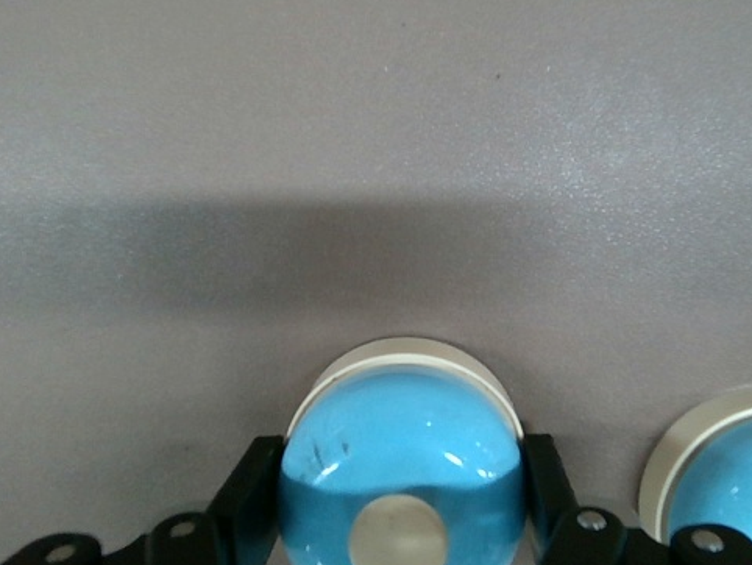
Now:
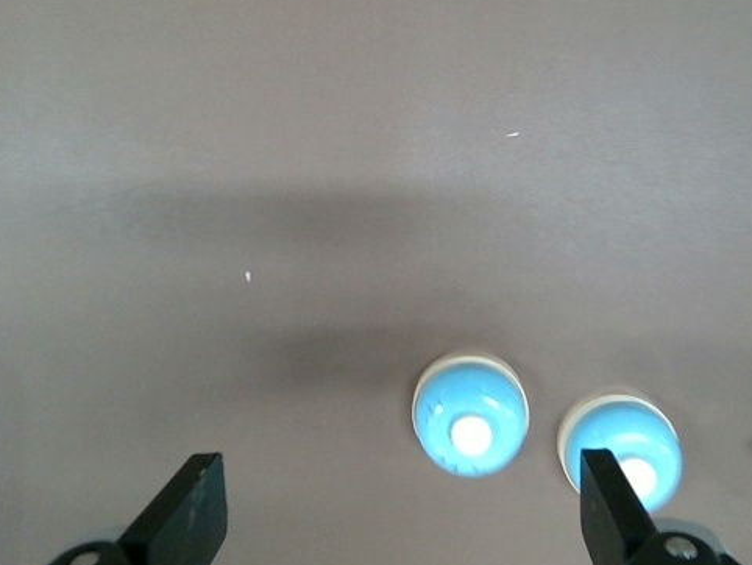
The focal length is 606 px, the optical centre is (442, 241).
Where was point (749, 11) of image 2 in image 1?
out of view
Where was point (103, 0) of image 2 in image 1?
out of view
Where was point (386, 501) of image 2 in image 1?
out of view
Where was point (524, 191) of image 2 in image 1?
out of view
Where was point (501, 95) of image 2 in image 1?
out of view
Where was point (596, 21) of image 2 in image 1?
out of view
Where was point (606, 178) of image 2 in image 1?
out of view
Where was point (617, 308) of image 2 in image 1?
[748, 216]
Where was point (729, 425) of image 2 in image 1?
out of view
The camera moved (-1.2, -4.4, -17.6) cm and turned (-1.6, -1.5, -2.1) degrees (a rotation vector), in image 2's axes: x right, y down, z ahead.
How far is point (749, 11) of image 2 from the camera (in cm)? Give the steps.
In image 1: out of view, so can't triangulate
Estimated depth ≈ 31.5 cm
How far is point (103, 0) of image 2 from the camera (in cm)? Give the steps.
In image 1: out of view, so can't triangulate
Estimated depth ≈ 33.3 cm
